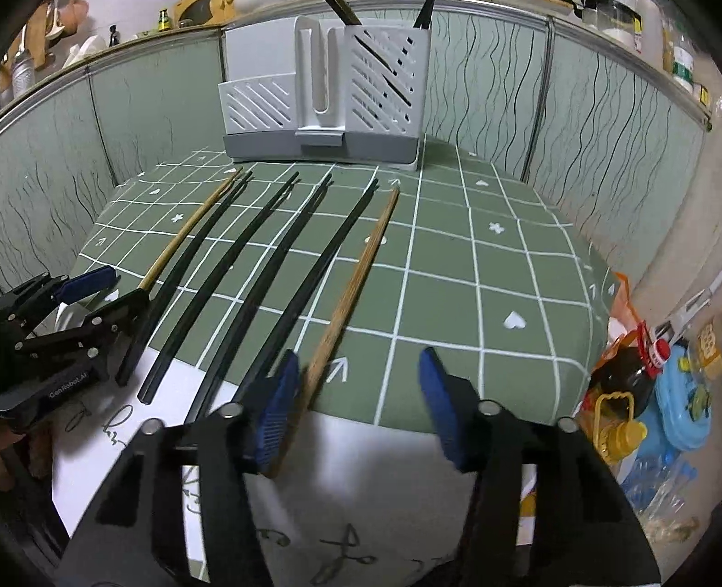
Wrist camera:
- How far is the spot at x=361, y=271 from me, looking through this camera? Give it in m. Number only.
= 0.176
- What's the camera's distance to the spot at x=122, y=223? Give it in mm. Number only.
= 228
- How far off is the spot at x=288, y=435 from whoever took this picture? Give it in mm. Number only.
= 111
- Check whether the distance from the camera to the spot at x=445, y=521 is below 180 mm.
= yes
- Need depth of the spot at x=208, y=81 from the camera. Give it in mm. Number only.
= 593
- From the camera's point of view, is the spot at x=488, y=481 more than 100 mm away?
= no
